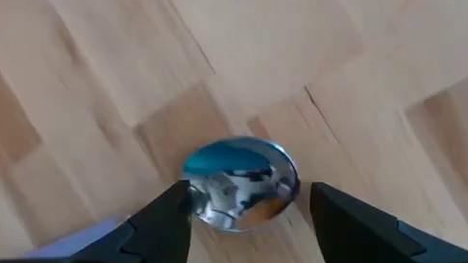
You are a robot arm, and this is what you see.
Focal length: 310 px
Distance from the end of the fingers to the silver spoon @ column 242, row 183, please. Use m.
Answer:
about 0.007 m
